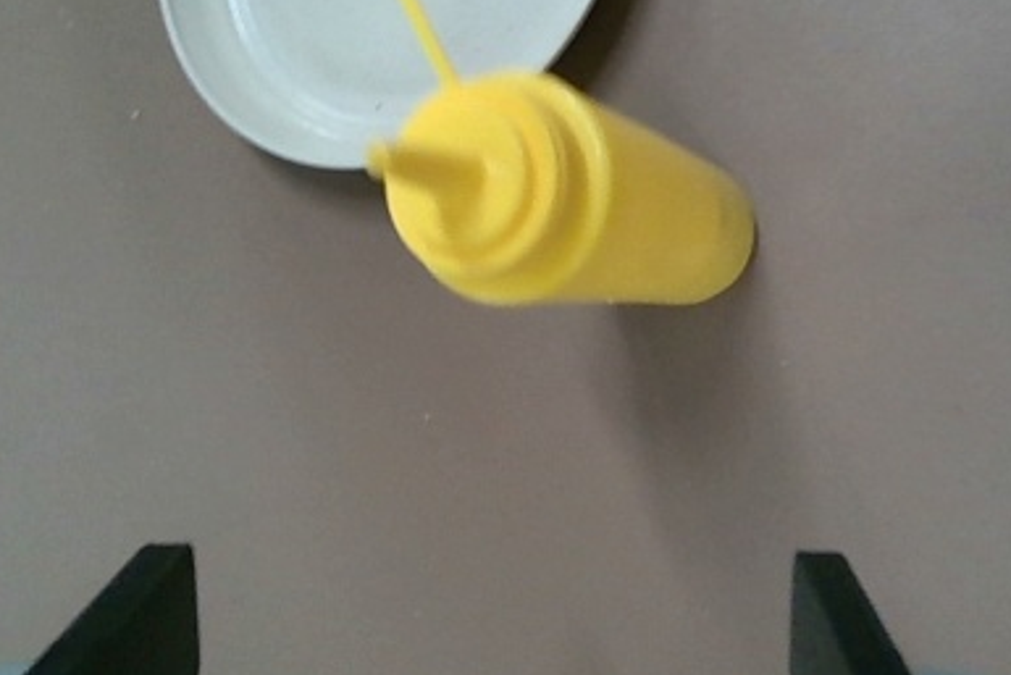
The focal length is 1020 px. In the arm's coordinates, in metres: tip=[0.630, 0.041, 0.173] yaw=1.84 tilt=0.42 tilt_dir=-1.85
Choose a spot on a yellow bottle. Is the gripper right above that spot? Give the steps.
Yellow bottle: at (526, 193)
Where the gripper would land: (723, 439)
Error right in the image ~ -0.002 m
Error up in the image ~ 0.064 m
Image right, in the arm's axes = (cos(yaw), sin(yaw)) = (cos(1.84), sin(1.84)) = (-0.266, 0.964)
Image up, in the arm's axes = (-sin(yaw), cos(yaw)) = (-0.964, -0.266)
Move = error right * image right + error up * image up = -0.002 * (-0.266, 0.964) + 0.064 * (-0.964, -0.266) = (-0.061, -0.019) m
New position = tip + move = (0.630, 0.041) + (-0.061, -0.019) = (0.569, 0.022) m
Distance to move = sqrt((-0.061)**2 + (-0.019)**2) = 0.064 m
Lined up (within 0.02 m)? 0.064 >= 0.02, so no
